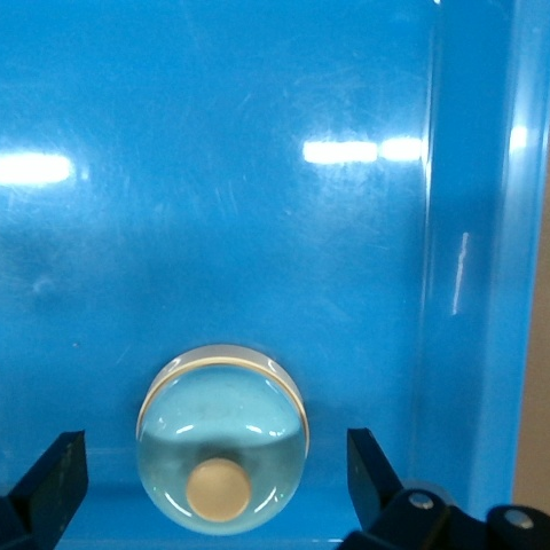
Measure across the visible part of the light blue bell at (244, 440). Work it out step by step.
Actual size ≈ 6.0 cm
Edges: (136, 440), (308, 440)
Apparent size = 308 - 136 = 172 px
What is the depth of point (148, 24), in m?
0.154
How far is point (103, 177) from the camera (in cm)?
16.2
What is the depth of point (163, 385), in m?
0.160
